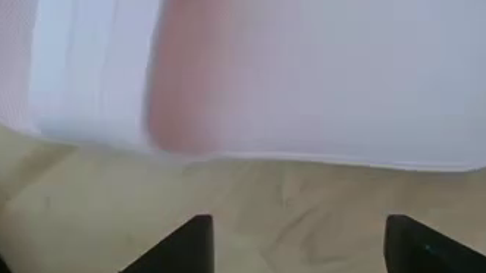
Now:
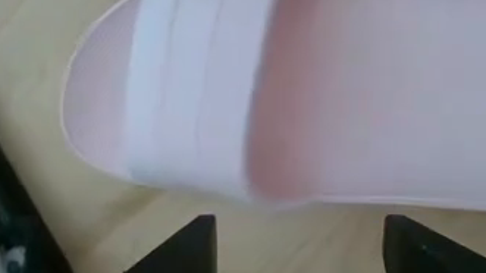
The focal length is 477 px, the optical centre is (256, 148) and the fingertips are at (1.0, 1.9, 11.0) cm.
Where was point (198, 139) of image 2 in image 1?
[105, 97]
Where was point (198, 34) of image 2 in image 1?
out of view
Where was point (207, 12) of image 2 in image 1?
out of view
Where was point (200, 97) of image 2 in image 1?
[105, 56]
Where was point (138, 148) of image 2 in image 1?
[46, 105]
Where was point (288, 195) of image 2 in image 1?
[193, 152]
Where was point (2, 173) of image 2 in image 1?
out of view
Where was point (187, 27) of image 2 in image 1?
out of view
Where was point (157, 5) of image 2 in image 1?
out of view
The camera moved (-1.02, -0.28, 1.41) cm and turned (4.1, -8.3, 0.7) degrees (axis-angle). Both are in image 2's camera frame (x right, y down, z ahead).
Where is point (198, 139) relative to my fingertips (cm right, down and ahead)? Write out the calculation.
Same point in image 1: (105, 97)
Lens distortion: small, but the point shifts too little to triangulate reliably
Depth ≈ 16.5 cm
Right of the camera = (x − centre x) × depth / focal length = (198 − 256) × 16.5 / 477 = -2.0 cm
Down from the camera = (y − centre y) × depth / focal length = (139 − 148) × 16.5 / 477 = -0.3 cm
From the fingertips = (right, down, depth) − fingertips = (-2.0, -0.3, 16.5) − (1.0, 1.9, 11.0) = (-3.0, -2.2, 5.5) cm
Would closing now pinch that exact spot? no
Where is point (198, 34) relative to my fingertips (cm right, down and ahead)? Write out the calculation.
Same point in image 1: out of view, so can't triangulate
Depth ≈ 16.7 cm
Right of the camera = (x − centre x) × depth / focal length = (198 − 256) × 16.7 / 477 = -2.0 cm
Down from the camera = (y − centre y) × depth / focal length = (34 − 148) × 16.7 / 477 = -4.0 cm
From the fingertips = (right, down, depth) − fingertips = (-2.0, -4.0, 16.7) − (1.0, 1.9, 11.0) = (-3.0, -5.9, 5.7) cm
Would closing now pinch that exact spot? no
